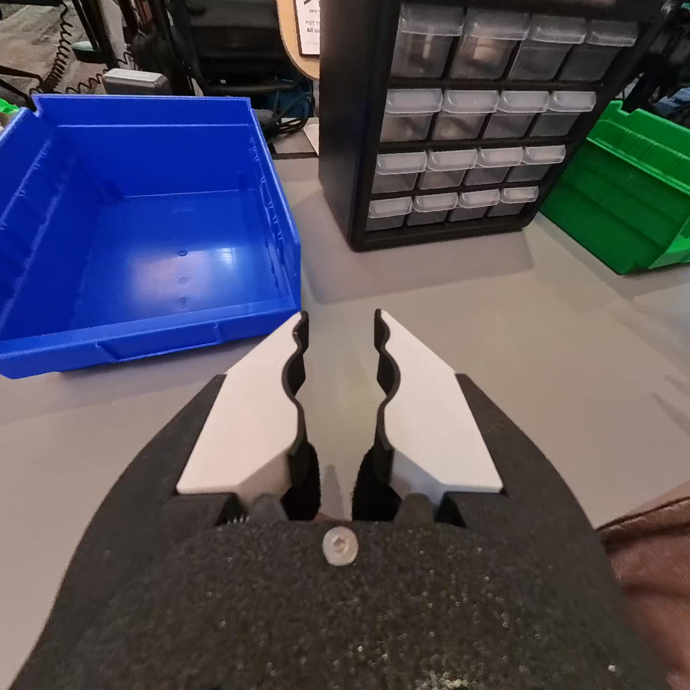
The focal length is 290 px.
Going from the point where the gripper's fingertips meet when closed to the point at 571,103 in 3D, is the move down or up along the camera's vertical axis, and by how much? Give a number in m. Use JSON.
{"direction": "up", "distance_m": 0.223}

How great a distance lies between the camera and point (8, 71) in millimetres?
1913

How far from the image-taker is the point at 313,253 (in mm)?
347

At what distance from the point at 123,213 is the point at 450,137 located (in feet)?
1.258

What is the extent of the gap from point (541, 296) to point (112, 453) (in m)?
0.434

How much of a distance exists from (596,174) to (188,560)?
52.9 cm

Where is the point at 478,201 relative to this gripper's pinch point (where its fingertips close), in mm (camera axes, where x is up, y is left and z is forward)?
(157, -160, 194)

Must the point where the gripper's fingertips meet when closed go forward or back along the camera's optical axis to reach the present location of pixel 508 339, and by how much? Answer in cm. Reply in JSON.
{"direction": "forward", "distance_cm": 14.2}

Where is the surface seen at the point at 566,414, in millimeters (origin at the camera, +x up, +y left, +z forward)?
(-60, -192, 250)

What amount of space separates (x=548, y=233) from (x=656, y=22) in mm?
207

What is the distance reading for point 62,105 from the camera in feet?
0.981

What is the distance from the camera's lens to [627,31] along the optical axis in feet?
0.819

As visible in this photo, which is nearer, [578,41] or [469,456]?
[469,456]

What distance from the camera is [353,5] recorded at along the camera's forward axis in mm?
224

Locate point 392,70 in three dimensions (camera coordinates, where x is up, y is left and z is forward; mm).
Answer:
(217, -38, 228)

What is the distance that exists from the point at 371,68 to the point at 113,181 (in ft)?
1.104

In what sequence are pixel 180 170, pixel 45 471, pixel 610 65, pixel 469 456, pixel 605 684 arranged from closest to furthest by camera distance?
pixel 605 684
pixel 469 456
pixel 45 471
pixel 610 65
pixel 180 170

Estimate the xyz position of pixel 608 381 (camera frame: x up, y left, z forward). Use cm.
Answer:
(-3.5, -25.1, 27.5)

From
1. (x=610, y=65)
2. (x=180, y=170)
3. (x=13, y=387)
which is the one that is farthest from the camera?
(x=180, y=170)

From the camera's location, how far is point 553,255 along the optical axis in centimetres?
38.7

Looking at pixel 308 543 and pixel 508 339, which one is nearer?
pixel 308 543

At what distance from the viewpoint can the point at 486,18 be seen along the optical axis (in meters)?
0.215

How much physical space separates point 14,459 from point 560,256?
579 mm

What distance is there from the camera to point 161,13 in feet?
3.878

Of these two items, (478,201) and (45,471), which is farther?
(478,201)

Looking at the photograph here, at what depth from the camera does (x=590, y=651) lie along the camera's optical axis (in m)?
0.039

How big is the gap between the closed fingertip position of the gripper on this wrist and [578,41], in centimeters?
31.8
